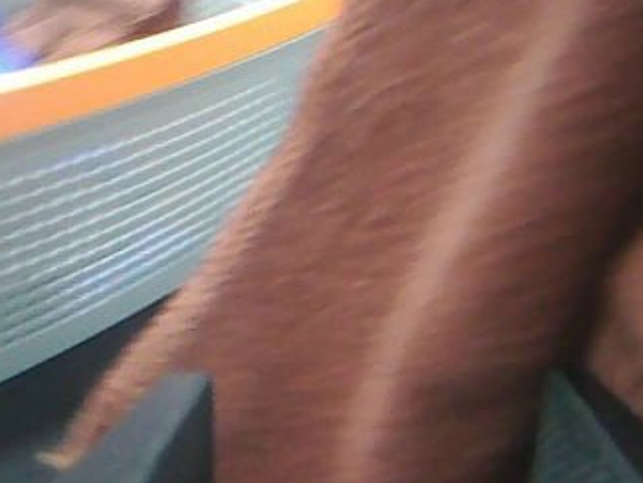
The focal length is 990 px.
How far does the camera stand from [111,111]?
0.41 m

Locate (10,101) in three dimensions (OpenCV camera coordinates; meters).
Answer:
(-0.113, -0.051, 0.366)

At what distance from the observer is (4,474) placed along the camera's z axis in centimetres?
47.8

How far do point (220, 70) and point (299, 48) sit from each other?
0.05 meters

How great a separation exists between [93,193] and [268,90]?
0.10 m

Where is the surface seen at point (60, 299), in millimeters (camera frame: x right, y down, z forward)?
(-124, 27, 484)

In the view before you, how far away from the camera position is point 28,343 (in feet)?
1.61

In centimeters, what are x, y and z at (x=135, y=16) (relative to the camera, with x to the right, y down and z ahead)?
(-10.7, -12.9, 57.0)

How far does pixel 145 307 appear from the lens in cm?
55.6

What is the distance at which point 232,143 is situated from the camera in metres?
0.49

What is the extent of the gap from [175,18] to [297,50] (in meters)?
0.14

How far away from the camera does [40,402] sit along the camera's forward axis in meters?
0.51

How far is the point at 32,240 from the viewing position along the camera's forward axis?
43.8cm

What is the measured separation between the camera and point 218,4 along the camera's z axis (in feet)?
1.89

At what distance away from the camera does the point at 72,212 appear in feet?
1.46
